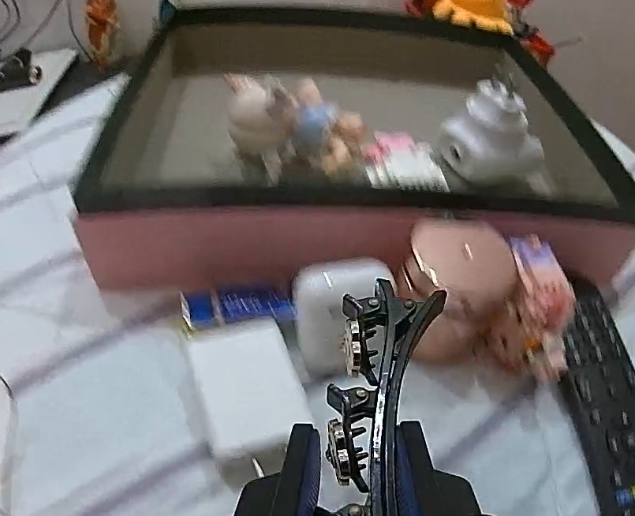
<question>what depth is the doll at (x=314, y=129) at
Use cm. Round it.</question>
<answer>26 centimetres</answer>
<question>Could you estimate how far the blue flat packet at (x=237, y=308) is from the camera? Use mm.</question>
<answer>208 millimetres</answer>
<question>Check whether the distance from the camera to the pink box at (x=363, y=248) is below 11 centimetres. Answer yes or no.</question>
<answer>no</answer>
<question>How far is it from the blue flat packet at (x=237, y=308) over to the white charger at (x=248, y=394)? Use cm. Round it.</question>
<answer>5 centimetres</answer>
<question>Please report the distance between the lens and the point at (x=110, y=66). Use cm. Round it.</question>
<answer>105 centimetres</answer>
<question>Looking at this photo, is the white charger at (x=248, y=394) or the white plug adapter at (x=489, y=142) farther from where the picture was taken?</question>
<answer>the white plug adapter</answer>
